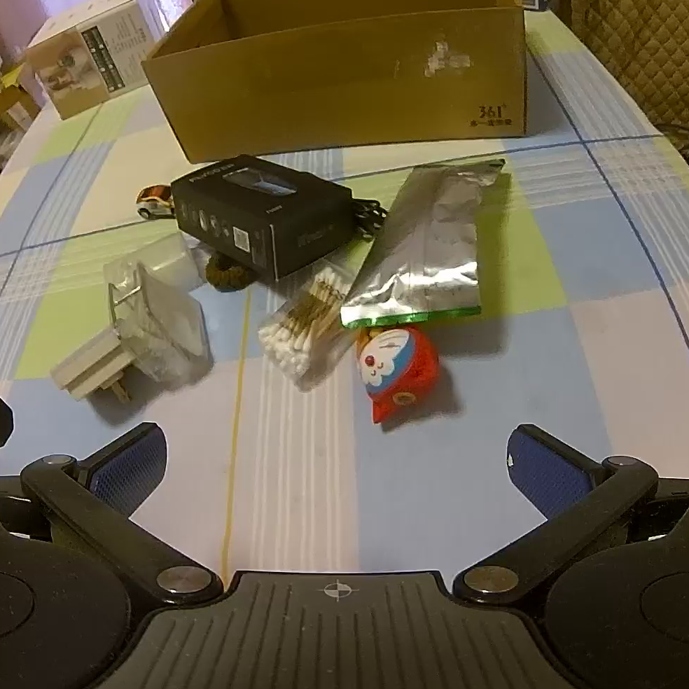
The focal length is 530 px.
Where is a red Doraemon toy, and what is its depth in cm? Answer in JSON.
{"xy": [398, 371], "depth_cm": 27.2}
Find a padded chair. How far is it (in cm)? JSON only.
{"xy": [660, 1], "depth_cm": 62.5}
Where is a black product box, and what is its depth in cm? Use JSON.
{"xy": [267, 213], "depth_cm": 33.9}
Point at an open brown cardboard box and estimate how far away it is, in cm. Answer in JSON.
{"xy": [353, 92], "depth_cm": 42.2}
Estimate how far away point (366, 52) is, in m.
0.388
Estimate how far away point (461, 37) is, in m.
0.364
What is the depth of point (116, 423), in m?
0.336
